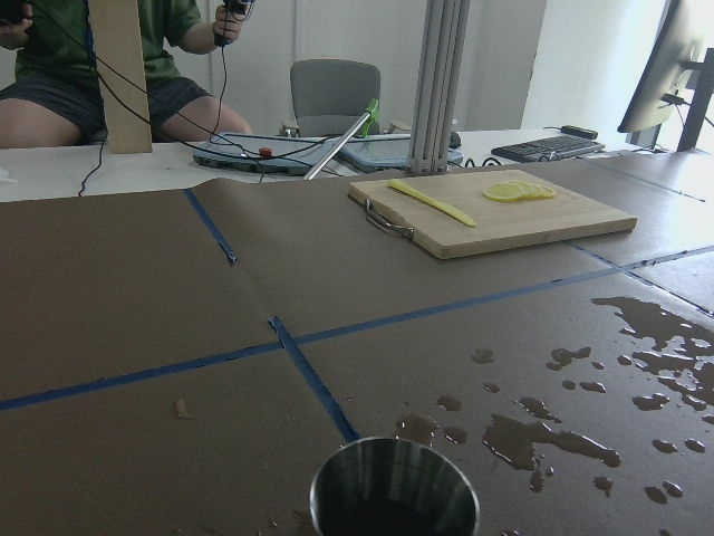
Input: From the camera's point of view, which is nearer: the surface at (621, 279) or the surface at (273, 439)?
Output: surface at (273, 439)
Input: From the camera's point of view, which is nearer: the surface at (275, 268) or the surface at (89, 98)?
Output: surface at (275, 268)
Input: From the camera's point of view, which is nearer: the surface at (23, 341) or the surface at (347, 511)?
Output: surface at (347, 511)
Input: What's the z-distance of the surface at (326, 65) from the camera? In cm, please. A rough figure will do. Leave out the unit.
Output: 241
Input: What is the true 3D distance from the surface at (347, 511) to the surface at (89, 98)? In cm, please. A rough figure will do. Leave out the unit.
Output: 158
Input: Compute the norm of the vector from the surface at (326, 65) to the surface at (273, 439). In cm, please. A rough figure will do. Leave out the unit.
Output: 235
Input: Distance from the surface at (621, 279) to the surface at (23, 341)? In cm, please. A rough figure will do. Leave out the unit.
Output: 57
